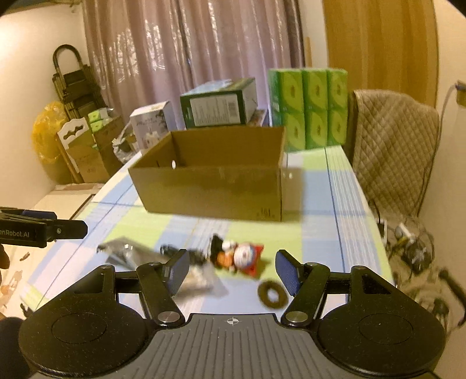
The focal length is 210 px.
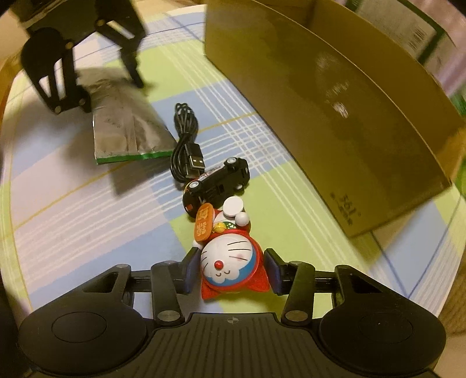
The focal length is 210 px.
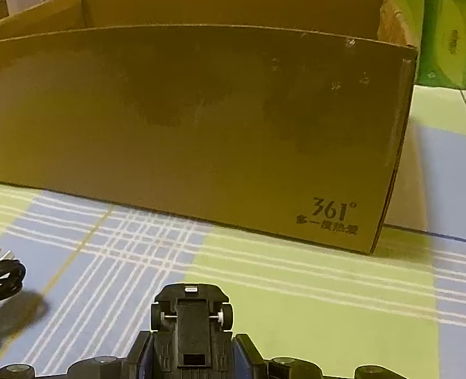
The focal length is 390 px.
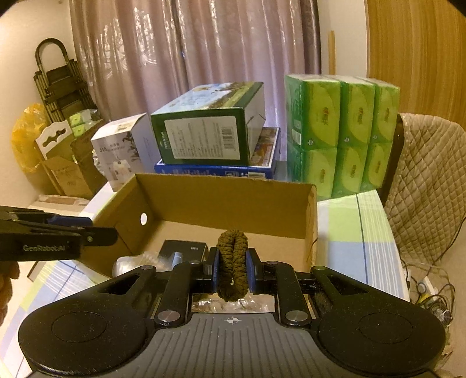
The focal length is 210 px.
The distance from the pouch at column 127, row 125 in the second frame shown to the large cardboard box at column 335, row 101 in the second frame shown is 18 cm.
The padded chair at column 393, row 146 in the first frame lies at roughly 64 cm from the camera.
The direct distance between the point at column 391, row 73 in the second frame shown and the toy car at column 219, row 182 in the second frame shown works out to 31 cm.
